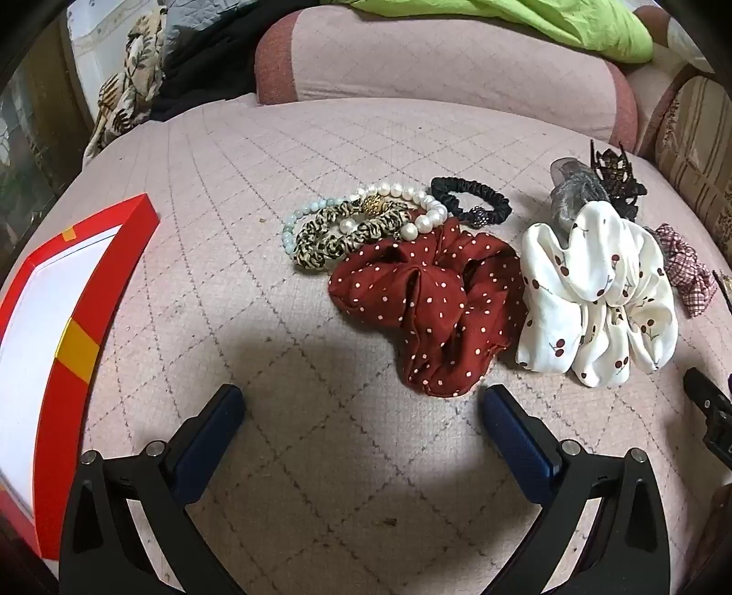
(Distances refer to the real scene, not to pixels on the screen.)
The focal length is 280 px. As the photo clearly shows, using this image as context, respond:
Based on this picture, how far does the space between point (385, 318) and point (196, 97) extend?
0.635 m

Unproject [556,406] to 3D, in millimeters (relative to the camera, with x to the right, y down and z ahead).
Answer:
(82, 43, 96)

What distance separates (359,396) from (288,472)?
39 mm

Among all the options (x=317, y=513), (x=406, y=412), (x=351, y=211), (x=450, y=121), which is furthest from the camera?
(x=450, y=121)

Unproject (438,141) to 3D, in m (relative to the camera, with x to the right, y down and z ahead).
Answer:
(0.072, -0.162, 0.235)

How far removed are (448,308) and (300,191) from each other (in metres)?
0.137

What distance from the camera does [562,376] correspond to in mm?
104

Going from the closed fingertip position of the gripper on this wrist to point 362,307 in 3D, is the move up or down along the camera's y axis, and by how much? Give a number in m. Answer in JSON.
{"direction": "up", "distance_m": 0.035}

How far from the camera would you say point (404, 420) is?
9.6 centimetres

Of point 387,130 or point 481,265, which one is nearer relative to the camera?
point 481,265

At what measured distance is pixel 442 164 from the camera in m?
0.206

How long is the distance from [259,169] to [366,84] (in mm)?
321

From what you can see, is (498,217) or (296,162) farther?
(296,162)

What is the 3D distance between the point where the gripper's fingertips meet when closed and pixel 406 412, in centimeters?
3.7

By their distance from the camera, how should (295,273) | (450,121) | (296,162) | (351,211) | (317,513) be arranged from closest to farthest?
(317,513), (295,273), (351,211), (296,162), (450,121)

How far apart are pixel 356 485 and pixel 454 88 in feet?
1.717

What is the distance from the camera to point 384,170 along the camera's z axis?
19.6cm

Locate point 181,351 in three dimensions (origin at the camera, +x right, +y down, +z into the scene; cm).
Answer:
(-8.4, 2.0, 10.9)

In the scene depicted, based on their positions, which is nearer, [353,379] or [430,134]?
[353,379]

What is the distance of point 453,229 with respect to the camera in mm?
121

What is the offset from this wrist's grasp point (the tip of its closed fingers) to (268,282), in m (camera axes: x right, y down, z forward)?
(-0.047, -0.047, 0.002)

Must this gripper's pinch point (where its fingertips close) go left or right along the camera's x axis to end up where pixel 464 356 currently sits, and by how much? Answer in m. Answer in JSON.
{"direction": "right", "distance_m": 0.034}

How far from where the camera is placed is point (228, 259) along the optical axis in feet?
0.464

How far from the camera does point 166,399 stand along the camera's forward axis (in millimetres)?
95

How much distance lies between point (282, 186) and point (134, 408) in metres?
0.169

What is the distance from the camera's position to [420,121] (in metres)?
0.271

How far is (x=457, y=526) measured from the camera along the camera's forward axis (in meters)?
0.071
